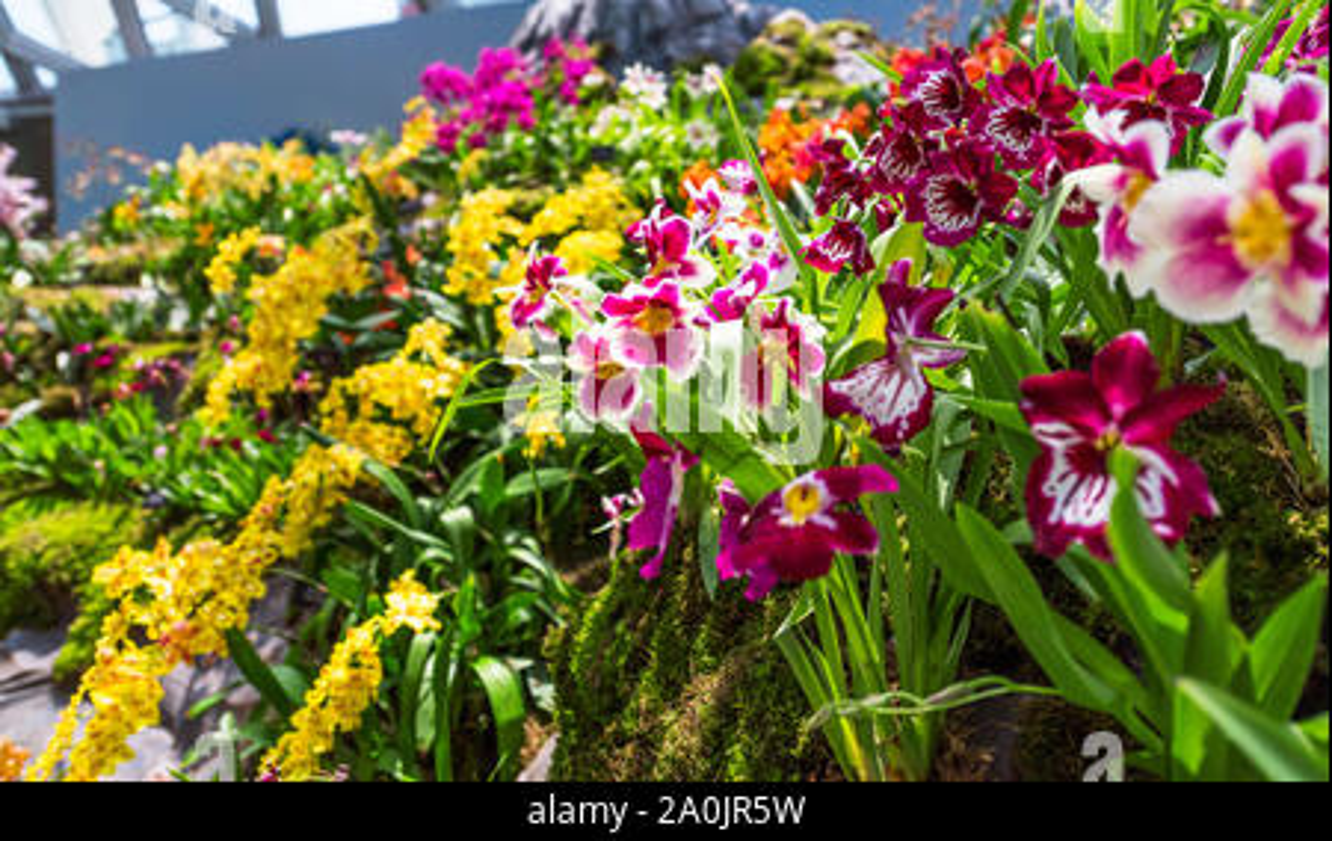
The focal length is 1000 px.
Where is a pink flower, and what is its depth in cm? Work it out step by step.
Location: (1099, 433)
Edge pixels: (1061, 555), (1144, 339)
Size in pixels = √((1144 − 1061)² + (555 − 339)²) = 231 px
Physical size ≈ 9.4 cm
Depth = focal length × physical size ÷ size in pixels = 1000 × 9.4 ÷ 231 = 40.7 cm
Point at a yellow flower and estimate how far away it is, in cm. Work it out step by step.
Location: (350, 682)
Edge pixels: (279, 777), (421, 584)
Size in pixels = √((421 − 279)² + (777 − 584)²) = 240 px
Physical size ≈ 19.2 cm
Depth = focal length × physical size ÷ size in pixels = 1000 × 19.2 ÷ 240 = 80.0 cm
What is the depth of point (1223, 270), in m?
0.374
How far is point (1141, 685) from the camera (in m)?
0.448
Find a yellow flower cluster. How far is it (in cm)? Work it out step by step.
Location: (185, 611)
Edge pixels: (31, 777), (341, 448)
Size in pixels = √((341 − 31)² + (777 − 448)²) = 452 px
Physical size ≈ 39.6 cm
Depth = focal length × physical size ÷ size in pixels = 1000 × 39.6 ÷ 452 = 87.6 cm
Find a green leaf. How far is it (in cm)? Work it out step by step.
Location: (504, 712)
Edge pixels: (492, 658), (516, 774)
Size in pixels = √((516 − 492)² + (774 − 658)²) = 118 px
Physical size ≈ 10.8 cm
Depth = focal length × physical size ÷ size in pixels = 1000 × 10.8 ÷ 118 = 91.5 cm
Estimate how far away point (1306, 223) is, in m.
0.361
